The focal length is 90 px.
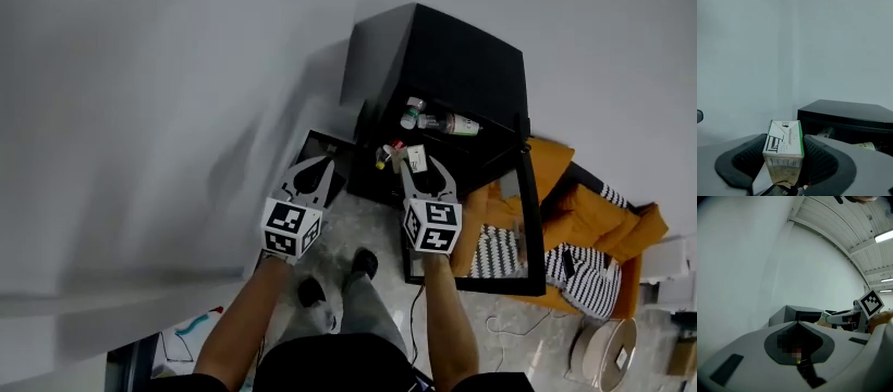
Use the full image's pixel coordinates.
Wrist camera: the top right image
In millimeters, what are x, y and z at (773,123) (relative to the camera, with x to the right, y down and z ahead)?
(-26, 32, 108)

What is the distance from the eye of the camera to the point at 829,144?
0.072 metres

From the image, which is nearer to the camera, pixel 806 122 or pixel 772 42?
pixel 806 122

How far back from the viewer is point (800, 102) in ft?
2.207

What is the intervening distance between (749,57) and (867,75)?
2.341ft

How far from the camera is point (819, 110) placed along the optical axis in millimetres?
289

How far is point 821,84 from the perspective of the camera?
0.586 metres

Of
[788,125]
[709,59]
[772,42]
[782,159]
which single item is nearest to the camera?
[782,159]

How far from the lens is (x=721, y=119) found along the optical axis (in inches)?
13.97

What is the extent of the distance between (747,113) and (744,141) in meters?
0.491

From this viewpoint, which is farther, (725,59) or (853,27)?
(853,27)

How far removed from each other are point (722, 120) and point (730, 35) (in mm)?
451

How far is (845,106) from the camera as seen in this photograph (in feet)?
1.197

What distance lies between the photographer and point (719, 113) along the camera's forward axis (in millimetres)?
346

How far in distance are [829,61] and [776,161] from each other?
604 millimetres

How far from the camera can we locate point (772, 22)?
56.6cm

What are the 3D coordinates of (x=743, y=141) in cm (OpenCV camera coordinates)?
(-4.7, 4.0, 7.0)
